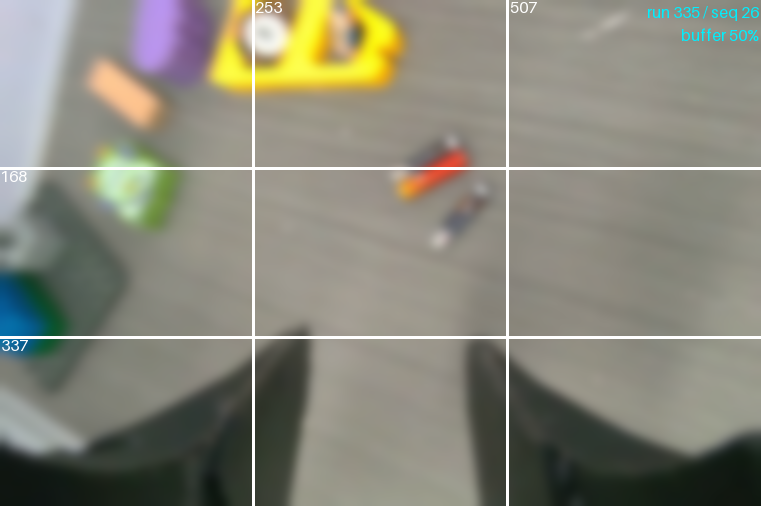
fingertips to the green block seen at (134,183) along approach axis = 227 mm
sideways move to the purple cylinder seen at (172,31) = left by 149 mm
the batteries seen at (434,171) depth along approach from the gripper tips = 169 mm
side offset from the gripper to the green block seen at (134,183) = left by 188 mm
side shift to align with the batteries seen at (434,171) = right by 24 mm
